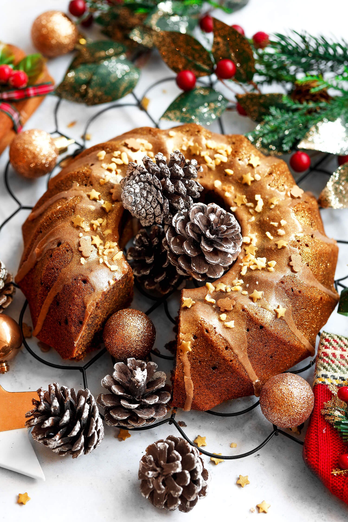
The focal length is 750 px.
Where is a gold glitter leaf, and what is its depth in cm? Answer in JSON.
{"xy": [196, 106], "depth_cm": 65.5}
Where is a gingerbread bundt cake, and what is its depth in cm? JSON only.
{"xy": [209, 314], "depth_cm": 53.5}
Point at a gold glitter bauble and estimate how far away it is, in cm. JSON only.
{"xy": [286, 400], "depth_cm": 52.0}
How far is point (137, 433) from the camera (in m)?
0.554
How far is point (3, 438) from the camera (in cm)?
53.7
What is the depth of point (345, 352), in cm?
56.0
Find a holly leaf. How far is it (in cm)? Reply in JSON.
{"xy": [99, 82], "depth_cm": 67.1}
